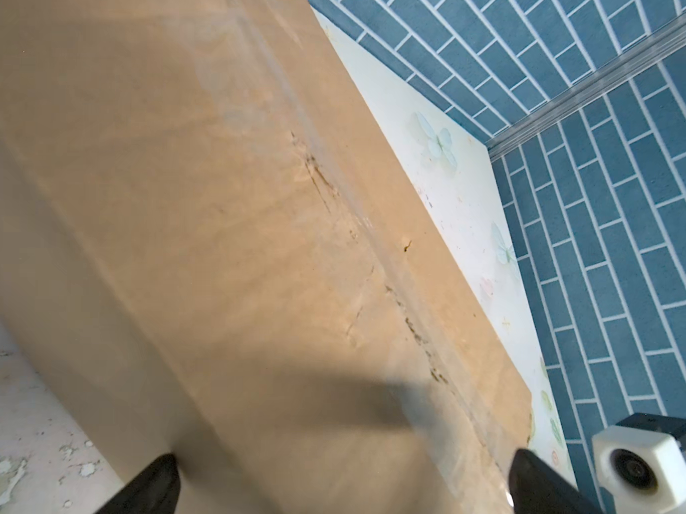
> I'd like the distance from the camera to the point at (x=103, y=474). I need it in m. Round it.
0.18 meters
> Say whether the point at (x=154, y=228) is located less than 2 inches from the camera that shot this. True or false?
false
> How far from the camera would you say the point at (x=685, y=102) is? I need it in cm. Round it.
59 centimeters
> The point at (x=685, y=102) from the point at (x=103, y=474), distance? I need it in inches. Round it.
35 inches
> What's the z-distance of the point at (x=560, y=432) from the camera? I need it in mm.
562 millimeters
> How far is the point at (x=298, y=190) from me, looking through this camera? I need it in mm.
105 millimeters
